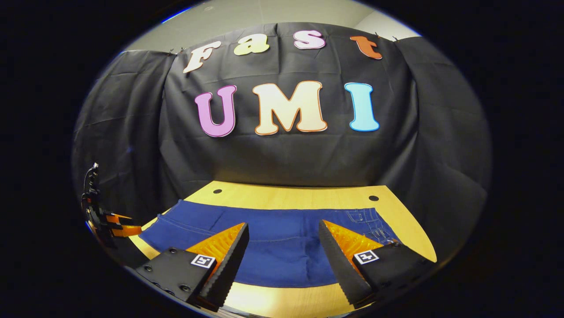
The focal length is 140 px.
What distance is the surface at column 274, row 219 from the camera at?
52.0 centimeters.

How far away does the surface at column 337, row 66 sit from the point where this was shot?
57.9 centimeters.

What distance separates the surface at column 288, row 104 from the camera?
67.9 centimeters.

